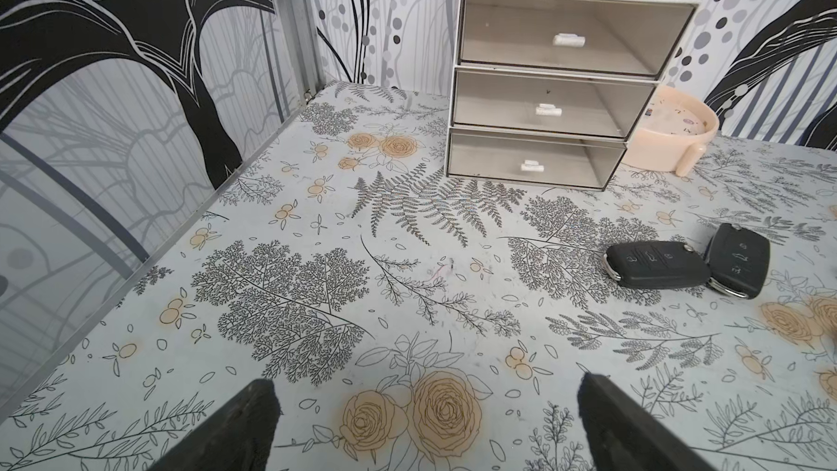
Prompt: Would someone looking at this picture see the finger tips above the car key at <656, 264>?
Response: no

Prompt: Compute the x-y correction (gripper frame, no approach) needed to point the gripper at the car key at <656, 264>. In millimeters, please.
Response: right 166 and down 45

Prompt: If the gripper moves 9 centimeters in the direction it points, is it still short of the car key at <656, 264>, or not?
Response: yes

